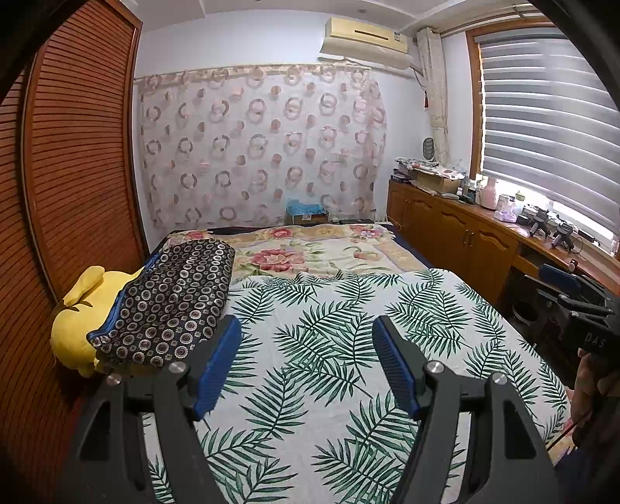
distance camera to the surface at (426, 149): 206.6 cm
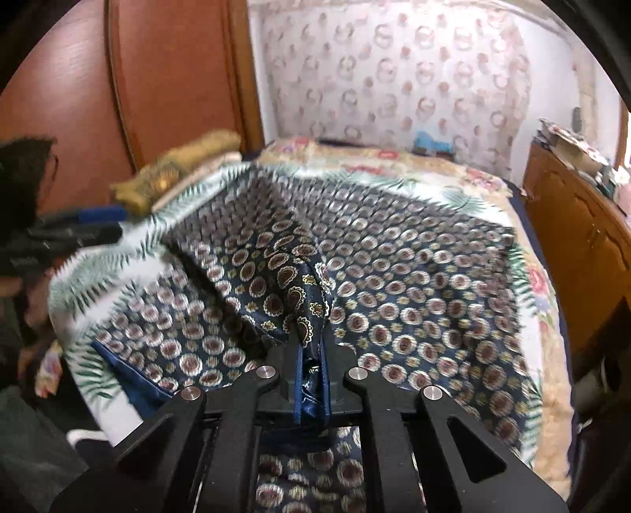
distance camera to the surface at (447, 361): 13.0 cm
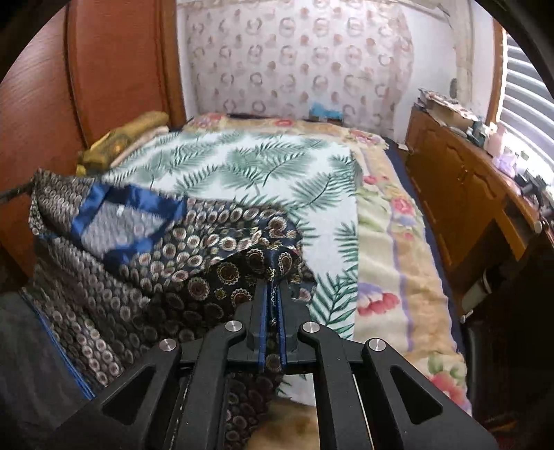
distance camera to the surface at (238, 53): 158.0 cm
